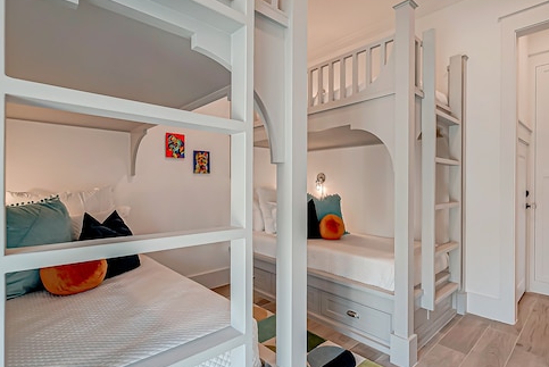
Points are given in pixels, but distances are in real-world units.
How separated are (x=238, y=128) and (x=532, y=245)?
363 cm

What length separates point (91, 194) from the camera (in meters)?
2.33

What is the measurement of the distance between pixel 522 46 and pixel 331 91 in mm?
2208

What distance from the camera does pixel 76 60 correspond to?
1.33 m

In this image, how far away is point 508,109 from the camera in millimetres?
2334

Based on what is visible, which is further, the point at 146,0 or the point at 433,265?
the point at 433,265

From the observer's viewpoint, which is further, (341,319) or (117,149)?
(117,149)

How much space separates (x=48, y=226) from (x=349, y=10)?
3.11 meters

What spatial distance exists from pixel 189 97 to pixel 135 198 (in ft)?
4.62

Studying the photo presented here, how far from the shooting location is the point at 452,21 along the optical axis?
2692mm

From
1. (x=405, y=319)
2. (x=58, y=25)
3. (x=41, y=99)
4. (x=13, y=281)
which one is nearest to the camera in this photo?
(x=41, y=99)

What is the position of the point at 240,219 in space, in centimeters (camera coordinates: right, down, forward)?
(-10, 11, 90)

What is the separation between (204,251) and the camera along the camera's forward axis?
3186 mm

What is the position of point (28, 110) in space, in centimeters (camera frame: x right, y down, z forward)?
(-165, -49, 199)

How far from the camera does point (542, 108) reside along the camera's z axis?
117 inches

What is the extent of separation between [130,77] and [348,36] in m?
2.75

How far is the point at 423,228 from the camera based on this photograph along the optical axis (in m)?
2.03

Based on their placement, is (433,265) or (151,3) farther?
(433,265)

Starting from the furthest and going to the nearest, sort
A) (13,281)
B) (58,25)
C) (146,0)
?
(13,281) → (58,25) → (146,0)

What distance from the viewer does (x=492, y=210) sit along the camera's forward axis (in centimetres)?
238

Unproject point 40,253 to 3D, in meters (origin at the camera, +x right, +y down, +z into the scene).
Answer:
(-0.46, 0.14, 0.57)

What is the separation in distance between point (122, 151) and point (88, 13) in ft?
6.46

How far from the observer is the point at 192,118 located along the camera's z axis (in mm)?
774
